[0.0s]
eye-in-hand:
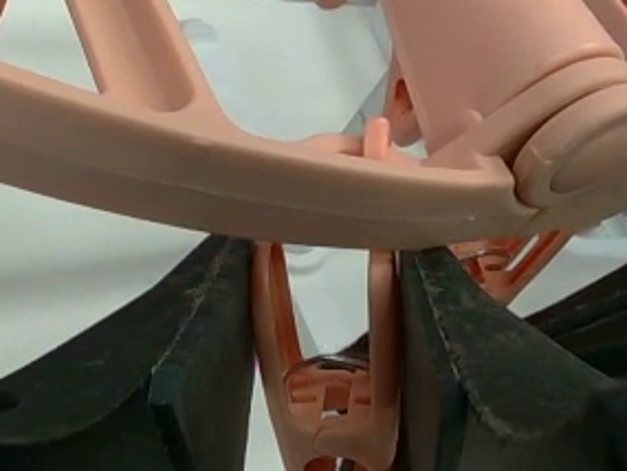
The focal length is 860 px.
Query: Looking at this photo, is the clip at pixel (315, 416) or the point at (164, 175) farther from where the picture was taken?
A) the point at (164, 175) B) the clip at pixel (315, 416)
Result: B)
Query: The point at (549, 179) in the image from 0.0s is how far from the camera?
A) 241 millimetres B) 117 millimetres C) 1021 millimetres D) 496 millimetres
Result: B)
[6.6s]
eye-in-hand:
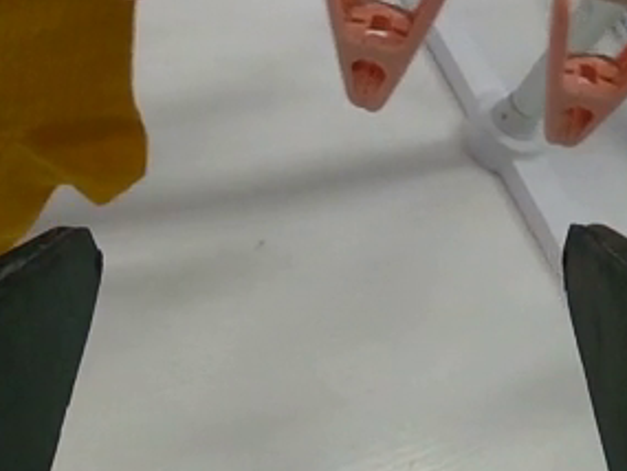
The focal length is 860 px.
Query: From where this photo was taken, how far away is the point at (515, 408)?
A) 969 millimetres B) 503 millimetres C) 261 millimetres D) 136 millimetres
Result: B)
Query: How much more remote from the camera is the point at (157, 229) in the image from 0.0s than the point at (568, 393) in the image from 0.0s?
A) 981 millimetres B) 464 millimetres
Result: B)
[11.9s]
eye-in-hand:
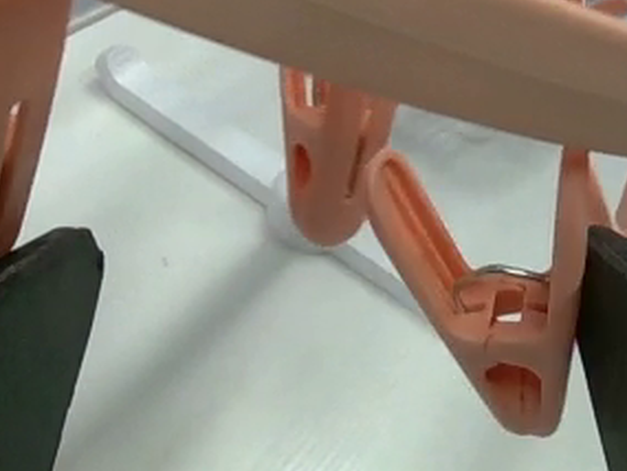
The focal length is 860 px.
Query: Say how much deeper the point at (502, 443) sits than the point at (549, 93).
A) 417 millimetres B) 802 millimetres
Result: A)
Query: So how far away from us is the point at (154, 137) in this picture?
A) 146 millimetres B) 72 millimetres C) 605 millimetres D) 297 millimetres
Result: C)
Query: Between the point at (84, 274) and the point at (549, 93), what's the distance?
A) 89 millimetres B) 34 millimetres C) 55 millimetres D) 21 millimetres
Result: A)
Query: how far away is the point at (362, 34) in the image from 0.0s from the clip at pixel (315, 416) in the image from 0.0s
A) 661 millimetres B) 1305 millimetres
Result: A)
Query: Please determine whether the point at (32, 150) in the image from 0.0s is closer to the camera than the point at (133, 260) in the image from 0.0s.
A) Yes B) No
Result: A)
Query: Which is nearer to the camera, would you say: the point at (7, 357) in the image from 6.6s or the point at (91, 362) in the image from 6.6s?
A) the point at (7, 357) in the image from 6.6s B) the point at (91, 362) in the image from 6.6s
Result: A)
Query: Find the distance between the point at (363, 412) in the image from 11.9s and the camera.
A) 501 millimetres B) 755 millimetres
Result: A)
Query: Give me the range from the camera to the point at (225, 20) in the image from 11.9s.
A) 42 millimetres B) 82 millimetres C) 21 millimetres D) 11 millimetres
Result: B)
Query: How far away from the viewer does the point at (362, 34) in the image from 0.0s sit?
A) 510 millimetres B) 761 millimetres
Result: B)
